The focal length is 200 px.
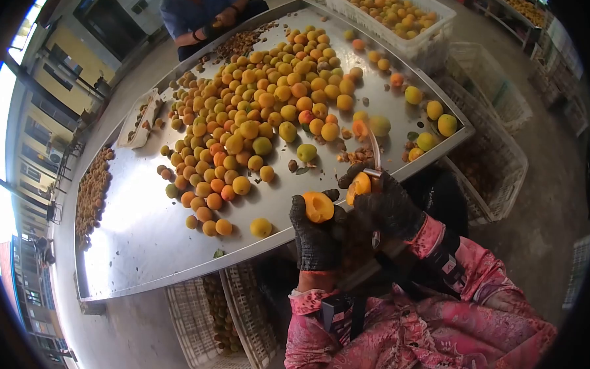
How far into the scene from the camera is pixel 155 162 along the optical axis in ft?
2.204

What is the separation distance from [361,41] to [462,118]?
41.3cm

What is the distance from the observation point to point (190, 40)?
0.719m

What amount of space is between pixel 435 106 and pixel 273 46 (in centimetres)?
63.3

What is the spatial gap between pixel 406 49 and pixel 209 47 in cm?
88.2

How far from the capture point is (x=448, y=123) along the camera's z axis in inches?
14.12

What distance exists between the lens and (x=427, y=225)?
0.838 ft

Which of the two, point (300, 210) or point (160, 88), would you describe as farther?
point (160, 88)

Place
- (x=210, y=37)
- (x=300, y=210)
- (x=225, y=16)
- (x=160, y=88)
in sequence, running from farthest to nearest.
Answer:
(x=160, y=88)
(x=210, y=37)
(x=225, y=16)
(x=300, y=210)

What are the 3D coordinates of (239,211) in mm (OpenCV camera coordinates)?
(-144, 71, 511)

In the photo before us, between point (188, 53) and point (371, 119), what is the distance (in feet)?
3.191

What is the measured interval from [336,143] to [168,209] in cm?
54.6

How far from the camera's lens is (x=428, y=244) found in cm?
25.5

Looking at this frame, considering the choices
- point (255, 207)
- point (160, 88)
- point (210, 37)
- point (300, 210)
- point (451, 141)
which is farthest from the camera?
point (160, 88)

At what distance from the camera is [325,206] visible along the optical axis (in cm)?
31.3

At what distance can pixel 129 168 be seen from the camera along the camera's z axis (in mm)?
694

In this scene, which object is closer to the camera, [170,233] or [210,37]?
[170,233]

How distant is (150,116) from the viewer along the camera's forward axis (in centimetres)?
71.0

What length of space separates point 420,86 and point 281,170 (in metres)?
0.462

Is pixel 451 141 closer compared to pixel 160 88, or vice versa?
pixel 451 141

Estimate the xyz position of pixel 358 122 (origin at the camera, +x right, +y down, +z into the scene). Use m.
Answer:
(0.152, -0.146, 0.447)

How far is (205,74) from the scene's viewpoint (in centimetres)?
74.9

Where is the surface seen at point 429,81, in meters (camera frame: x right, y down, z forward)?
(0.349, -0.261, 0.388)
